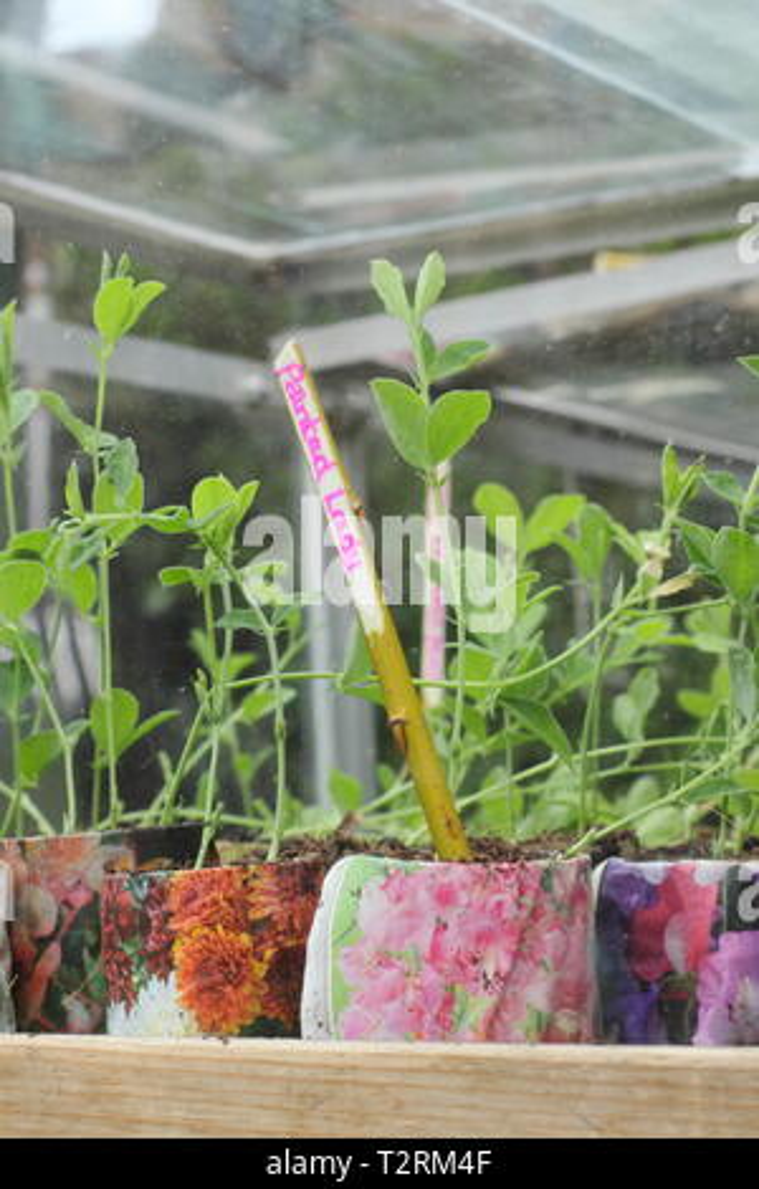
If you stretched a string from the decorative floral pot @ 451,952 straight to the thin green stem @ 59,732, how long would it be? roughly 19.3 centimetres
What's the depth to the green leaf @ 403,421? roughly 69.9 centimetres
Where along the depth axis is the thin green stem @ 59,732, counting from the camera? roughly 82.0 centimetres
